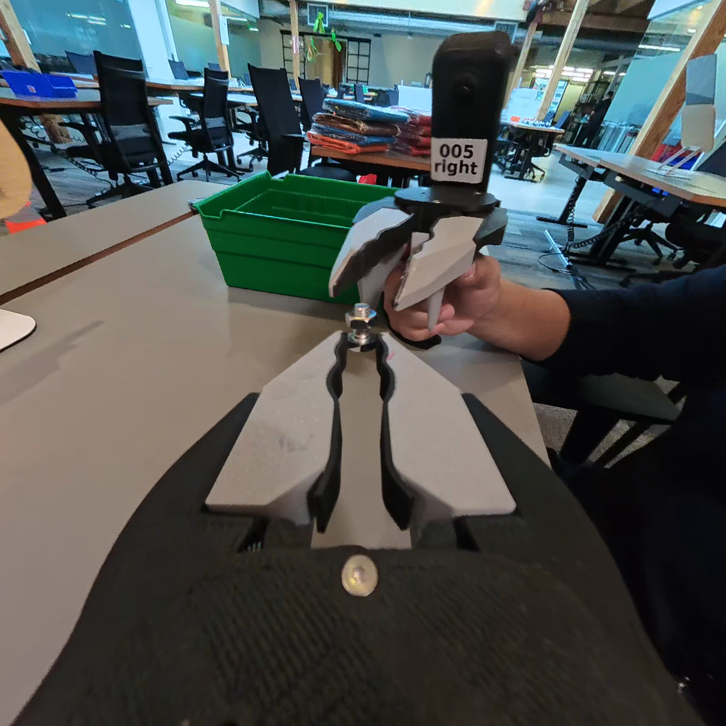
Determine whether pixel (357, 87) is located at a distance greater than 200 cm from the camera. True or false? true
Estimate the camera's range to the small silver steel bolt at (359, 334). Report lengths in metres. 0.143 m
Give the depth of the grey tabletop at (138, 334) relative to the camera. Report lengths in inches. 12.7 in
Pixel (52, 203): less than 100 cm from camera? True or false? false
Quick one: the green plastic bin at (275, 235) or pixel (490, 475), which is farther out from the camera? the green plastic bin at (275, 235)
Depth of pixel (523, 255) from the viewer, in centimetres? 268.4 cm
